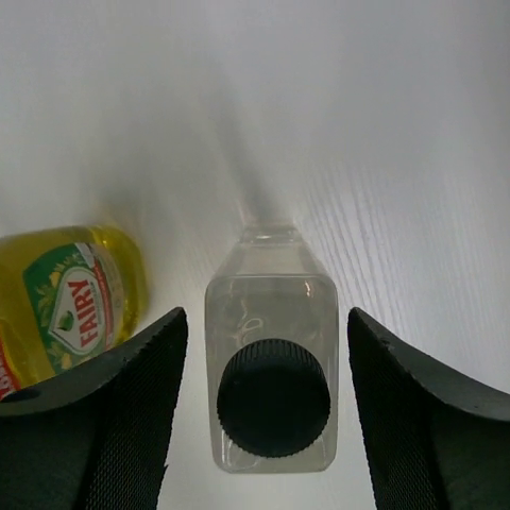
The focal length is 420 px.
The forward distance from the fingertips along the approach axis to the yellow bottle seen at [43, 308] is 0.017 meters.
The straight-line distance between the gripper tips and the whitish bottle seen at [274, 394] is 0.034 meters.
The side of the gripper that the yellow bottle seen at [43, 308] is on is the left.
